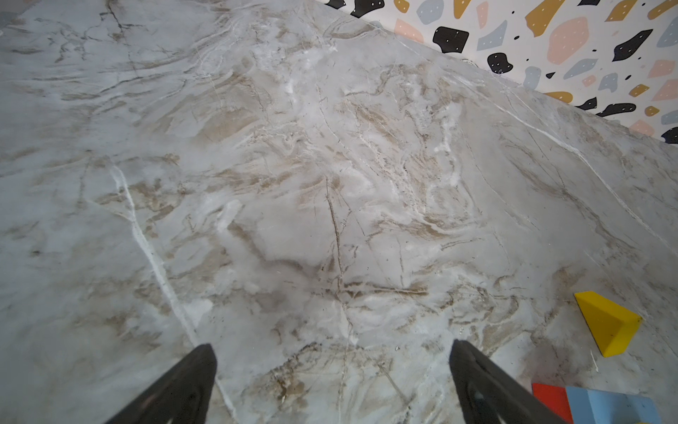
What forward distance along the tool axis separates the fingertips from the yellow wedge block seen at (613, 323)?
9.8 centimetres

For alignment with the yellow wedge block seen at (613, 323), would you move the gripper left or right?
Right

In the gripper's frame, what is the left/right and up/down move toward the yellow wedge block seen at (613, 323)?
26.6 centimetres to the right / 9.3 centimetres down

